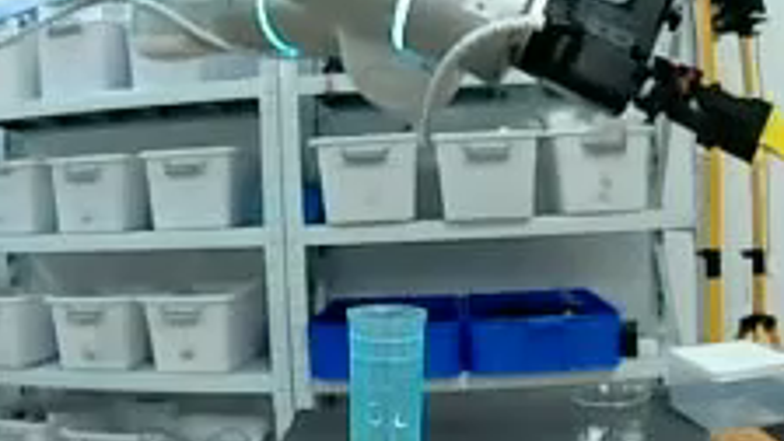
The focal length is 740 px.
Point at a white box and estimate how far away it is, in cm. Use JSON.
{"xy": [362, 169], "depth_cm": 197.6}
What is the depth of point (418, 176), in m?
2.048
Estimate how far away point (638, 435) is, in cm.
55.1
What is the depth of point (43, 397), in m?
2.381
